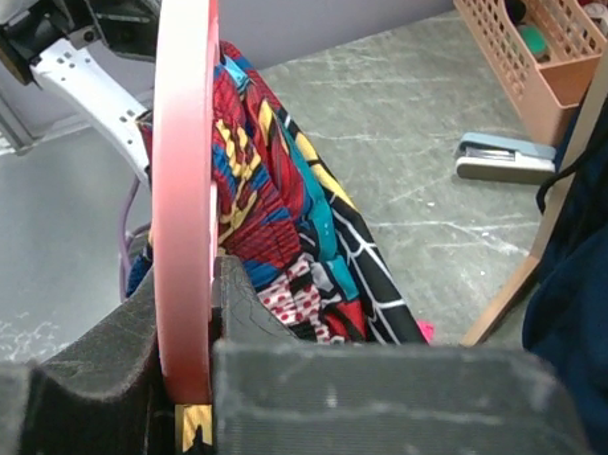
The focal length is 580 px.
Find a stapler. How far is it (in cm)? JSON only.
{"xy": [497, 158], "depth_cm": 64.7}
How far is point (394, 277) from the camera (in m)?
0.618
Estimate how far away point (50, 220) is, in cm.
77.3
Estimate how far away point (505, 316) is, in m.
0.564
